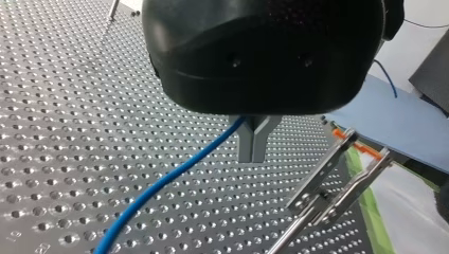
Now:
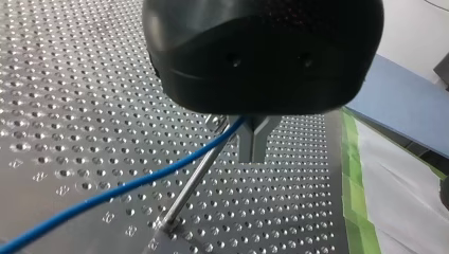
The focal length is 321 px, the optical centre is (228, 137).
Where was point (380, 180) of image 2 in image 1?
[390, 203]
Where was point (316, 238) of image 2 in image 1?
out of view
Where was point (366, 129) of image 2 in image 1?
hidden
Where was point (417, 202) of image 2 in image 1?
[423, 220]
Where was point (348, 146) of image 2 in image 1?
[355, 171]
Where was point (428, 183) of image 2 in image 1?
[425, 197]
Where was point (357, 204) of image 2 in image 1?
[381, 236]
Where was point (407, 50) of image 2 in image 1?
[382, 62]
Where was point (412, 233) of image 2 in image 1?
out of view
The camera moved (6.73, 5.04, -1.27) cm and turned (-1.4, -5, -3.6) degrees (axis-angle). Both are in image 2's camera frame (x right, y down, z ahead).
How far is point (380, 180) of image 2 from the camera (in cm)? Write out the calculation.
Match in image 1: (390, 203)
Lens distortion: small
Corrected for the turn = (390, 203) rotated by (1.4, 5, 3.6) degrees = (421, 209)
Disparity in x = 421 - 380 = 41 px
Pixels from centre = 421 - 228 = 193 px
Depth = (focal length * move right - pixels from centre * move ahead) / disparity = (321 * 6.73 - 193 * (-1.27)) / 41 = (2160.33 - (-245.11)) / 41 = 2405.44 / 41 = 58.7 cm
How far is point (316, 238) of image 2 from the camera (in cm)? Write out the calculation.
Match in image 1: out of view, so can't triangulate
Depth by eye ~ 35.7 cm
